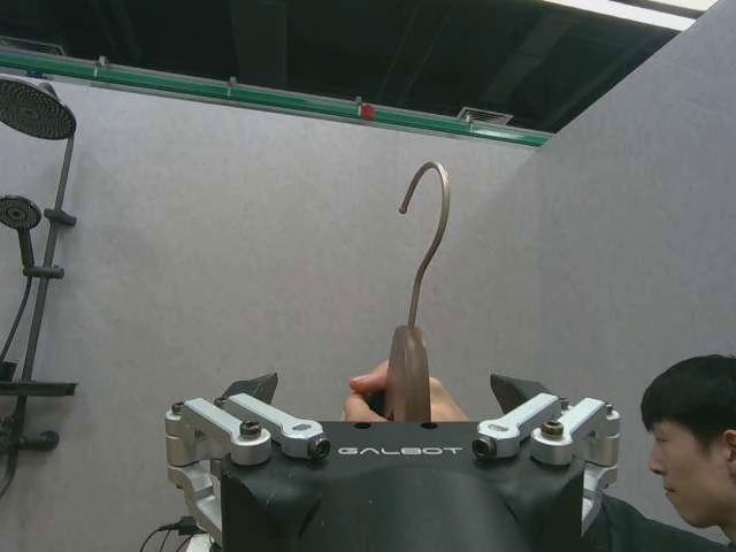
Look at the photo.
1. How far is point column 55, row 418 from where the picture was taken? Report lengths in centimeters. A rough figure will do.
About 141cm.
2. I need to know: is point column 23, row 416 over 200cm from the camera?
nope
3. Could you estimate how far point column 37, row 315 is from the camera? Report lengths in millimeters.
Somewhere near 1406mm.
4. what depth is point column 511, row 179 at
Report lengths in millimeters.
I'd estimate 1920mm.
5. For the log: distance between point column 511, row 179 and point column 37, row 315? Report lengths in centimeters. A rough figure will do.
About 182cm.
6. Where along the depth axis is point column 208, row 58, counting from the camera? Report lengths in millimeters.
It's about 4168mm away.
